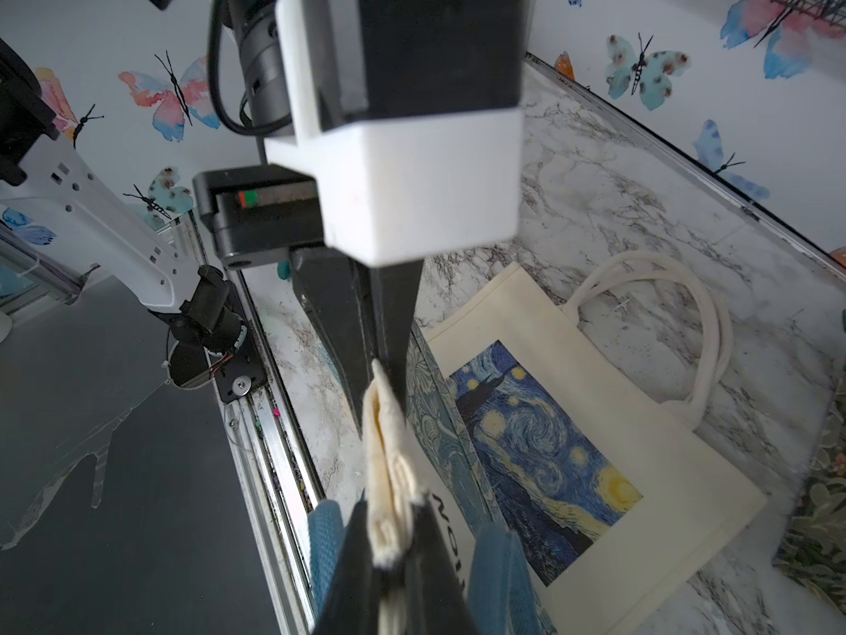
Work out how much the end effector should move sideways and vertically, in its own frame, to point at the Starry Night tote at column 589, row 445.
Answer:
24.5 cm right / 22.9 cm down.
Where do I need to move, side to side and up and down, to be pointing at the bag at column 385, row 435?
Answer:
0.0 cm right / 1.6 cm up.
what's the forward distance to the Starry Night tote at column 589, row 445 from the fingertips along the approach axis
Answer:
26.2 cm.
